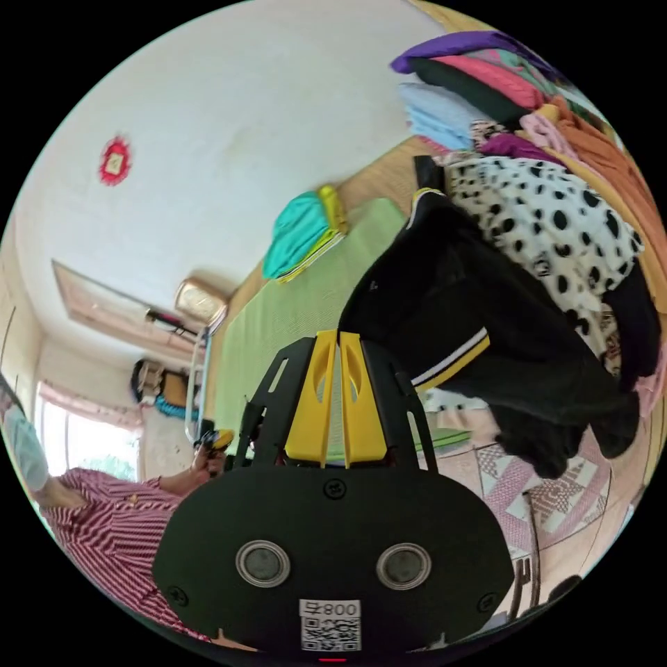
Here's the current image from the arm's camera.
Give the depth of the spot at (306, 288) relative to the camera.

roughly 0.592 m

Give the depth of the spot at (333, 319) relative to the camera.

roughly 0.469 m

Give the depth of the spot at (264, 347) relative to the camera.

roughly 0.665 m

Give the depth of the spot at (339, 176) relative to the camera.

roughly 0.637 m

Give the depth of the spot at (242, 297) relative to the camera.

roughly 0.975 m

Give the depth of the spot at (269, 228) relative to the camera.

roughly 0.810 m

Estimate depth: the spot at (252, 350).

roughly 0.724 m

